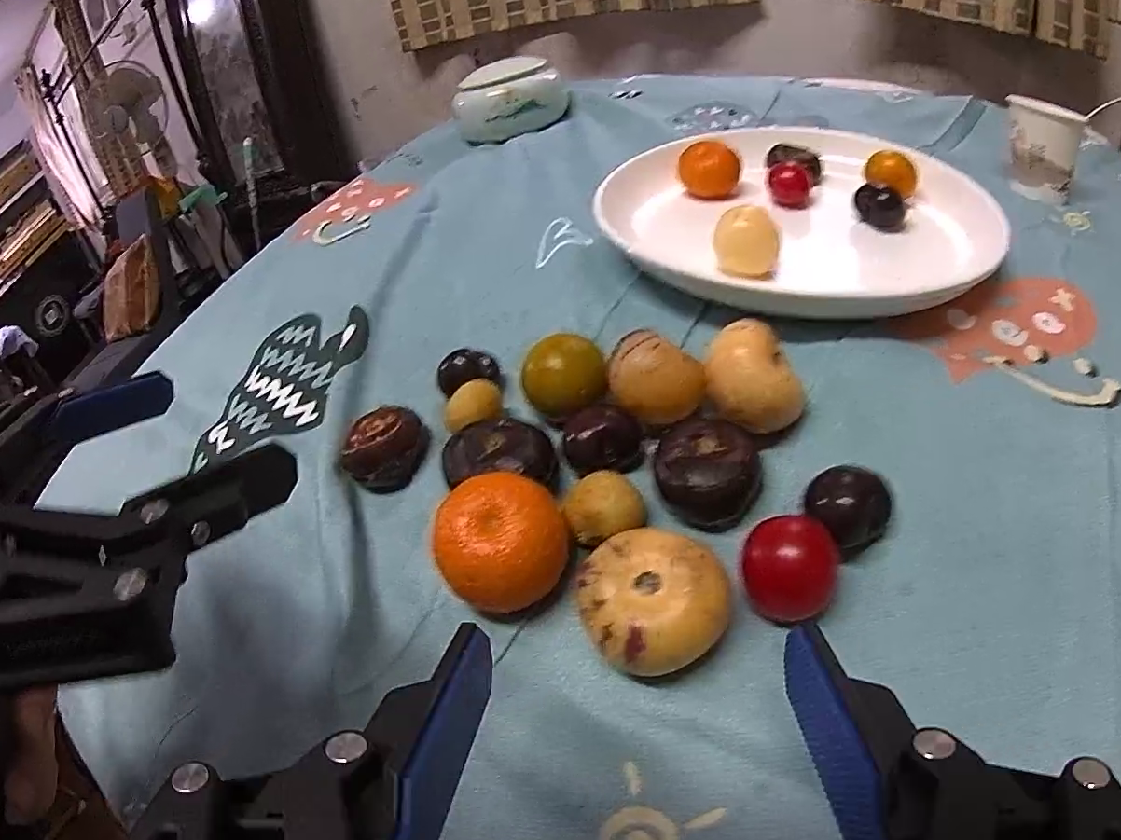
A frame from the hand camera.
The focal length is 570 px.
**Question:** Estimate the distance between the camera and the paper cup located at (1041, 146).
**Answer:** 0.307 meters

**Question:** As seen in the photo, which lies farther from the camera: the white oval plate located at (920, 268) or the speckled yellow fruit located at (653, 599)?
**Answer:** the white oval plate

**Question:** How far should the jaws open to grab the speckled yellow fruit located at (653, 599)?
**Answer:** 0.043 meters

